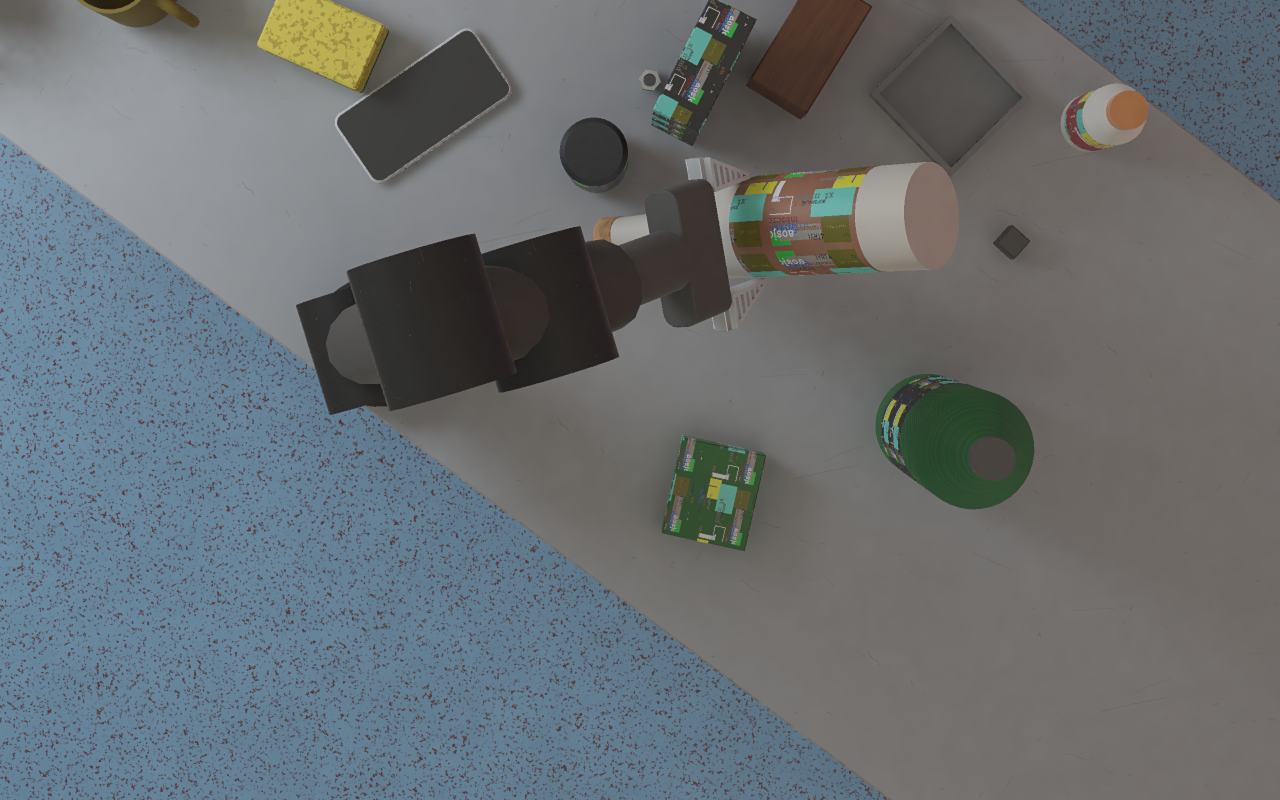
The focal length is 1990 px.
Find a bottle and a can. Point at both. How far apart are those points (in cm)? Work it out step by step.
Bottle: at (828, 221), depth: about 141.3 cm
Can: at (594, 154), depth: about 153.6 cm
Offset in the image plane: about 18.0 cm
Depth offset = 153.6 - 141.3 = 12.3 cm
Total distance = sqrt(offset in the image plane^2 + depth offset^2) = sqrt(18.0^2 + 12.3^2) = 21.8 cm
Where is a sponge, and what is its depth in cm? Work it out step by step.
Pixel: (325, 40)
Edges: (270, 13), (376, 60)
Size in pixels = sqrt((376 - 270)^2 + (60 - 13)^2) = 116 px
Physical size: about 9.5 cm
Distance = focal length * physical size / size in pixels = 1990 * 9.5 / 116 = 163.0 cm
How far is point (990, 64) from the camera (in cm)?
165.2
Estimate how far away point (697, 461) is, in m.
1.657
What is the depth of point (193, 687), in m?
2.365
